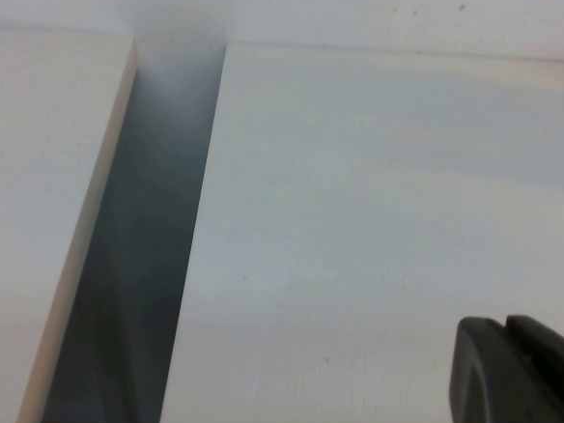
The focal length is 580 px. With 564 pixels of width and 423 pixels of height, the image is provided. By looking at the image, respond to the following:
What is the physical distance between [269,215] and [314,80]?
18.3cm

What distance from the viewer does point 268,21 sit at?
1.770ft

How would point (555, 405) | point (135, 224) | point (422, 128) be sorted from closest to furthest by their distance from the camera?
point (555, 405), point (422, 128), point (135, 224)

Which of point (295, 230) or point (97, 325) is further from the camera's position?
point (97, 325)

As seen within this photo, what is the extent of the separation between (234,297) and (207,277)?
22 mm

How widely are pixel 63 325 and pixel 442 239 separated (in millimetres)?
229

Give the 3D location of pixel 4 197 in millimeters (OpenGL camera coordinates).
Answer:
(-179, 9, -376)

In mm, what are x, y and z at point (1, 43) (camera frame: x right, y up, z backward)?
(-257, 154, -534)

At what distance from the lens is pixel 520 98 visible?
50.1 cm

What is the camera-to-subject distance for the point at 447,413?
10.83 inches

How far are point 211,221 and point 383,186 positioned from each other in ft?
0.402

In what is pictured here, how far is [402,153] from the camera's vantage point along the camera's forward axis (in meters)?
0.433

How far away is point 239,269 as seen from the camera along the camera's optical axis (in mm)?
336

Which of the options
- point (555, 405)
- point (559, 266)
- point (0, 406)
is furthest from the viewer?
point (559, 266)

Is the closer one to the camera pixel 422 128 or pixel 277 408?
pixel 277 408

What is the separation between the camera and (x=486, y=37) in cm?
54.6

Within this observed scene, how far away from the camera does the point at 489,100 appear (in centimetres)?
49.7

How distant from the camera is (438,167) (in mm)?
422

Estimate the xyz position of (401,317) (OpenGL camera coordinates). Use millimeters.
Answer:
(64, -57, -317)

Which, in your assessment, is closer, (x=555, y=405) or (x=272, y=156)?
(x=555, y=405)

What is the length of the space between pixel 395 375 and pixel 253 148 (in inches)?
8.03

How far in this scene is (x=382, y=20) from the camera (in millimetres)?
537

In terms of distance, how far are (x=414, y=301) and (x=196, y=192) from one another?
1.289 feet
